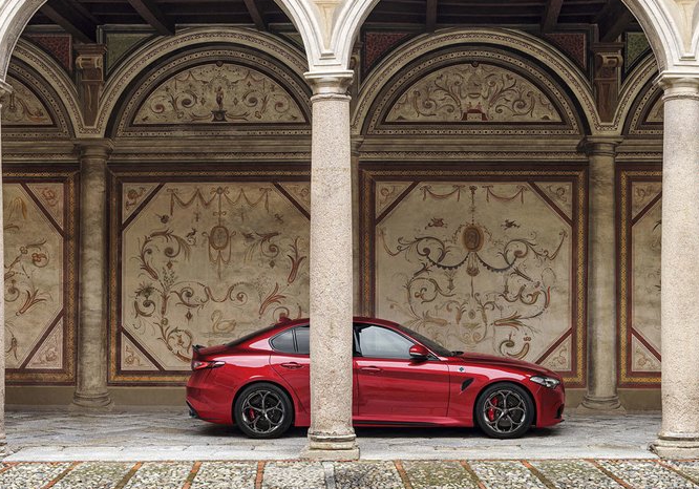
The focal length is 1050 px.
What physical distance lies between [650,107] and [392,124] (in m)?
3.54

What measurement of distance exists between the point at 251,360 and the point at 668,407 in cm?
442

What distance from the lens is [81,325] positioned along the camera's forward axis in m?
14.5

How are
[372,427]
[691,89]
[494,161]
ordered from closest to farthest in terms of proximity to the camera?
[691,89] < [372,427] < [494,161]

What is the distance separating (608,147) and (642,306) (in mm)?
2252

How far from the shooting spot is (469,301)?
14.5m

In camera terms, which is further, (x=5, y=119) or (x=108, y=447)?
(x=5, y=119)

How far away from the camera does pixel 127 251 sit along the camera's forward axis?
1471 centimetres

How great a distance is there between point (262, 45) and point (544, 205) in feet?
14.5

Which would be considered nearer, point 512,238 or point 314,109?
point 314,109

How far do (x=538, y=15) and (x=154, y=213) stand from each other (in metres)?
5.86

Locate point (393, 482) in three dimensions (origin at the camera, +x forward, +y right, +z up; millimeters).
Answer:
(9007, 373, -2020)

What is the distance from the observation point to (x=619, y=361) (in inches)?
561

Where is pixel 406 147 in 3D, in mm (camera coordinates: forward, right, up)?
(14442, 788, 1335)

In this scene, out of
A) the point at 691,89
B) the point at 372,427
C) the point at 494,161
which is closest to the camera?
the point at 691,89

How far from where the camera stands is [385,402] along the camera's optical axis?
37.5 feet

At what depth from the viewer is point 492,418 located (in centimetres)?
1141

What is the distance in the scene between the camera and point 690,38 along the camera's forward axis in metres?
10.1

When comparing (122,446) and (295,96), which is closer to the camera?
(122,446)

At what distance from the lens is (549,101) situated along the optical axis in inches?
563

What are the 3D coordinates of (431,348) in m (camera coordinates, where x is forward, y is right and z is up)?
(11.66, 0.91, -1.15)

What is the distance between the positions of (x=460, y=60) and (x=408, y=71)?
726 millimetres

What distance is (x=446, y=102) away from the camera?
14412mm
